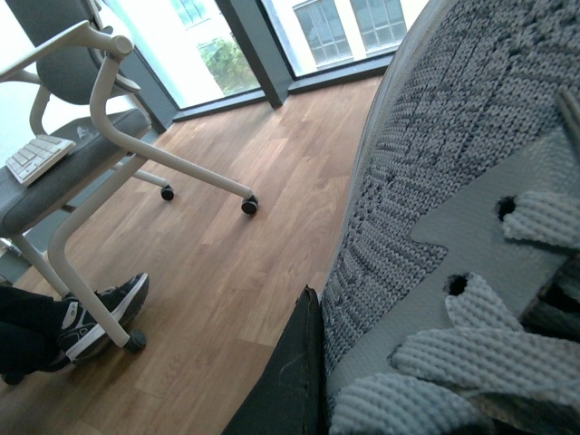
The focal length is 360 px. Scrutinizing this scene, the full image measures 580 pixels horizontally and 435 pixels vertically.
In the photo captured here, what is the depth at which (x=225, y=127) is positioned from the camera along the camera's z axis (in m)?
1.602

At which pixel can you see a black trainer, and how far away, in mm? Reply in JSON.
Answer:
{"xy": [82, 333], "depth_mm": 821}

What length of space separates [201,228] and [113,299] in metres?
0.400

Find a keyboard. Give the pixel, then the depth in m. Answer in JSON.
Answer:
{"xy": [35, 157], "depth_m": 0.767}

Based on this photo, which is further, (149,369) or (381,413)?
(149,369)

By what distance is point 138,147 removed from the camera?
0.753 m

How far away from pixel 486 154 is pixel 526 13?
0.031 meters

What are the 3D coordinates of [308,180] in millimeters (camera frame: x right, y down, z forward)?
(53, -125, 1064)

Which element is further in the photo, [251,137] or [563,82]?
[251,137]

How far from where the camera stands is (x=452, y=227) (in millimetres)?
64

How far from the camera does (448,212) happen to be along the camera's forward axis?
0.215 feet

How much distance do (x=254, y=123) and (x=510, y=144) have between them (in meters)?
1.500

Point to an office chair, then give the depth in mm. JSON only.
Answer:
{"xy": [101, 146], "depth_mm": 736}

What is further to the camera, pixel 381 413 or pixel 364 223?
pixel 364 223

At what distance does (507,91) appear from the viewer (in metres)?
0.066

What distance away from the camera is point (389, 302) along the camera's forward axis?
2.63 inches

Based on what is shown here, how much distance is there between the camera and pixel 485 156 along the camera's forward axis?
6.5cm

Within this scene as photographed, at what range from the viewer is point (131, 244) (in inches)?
53.76

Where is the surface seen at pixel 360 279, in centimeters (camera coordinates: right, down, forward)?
(1.4, 1.1, 7.4)
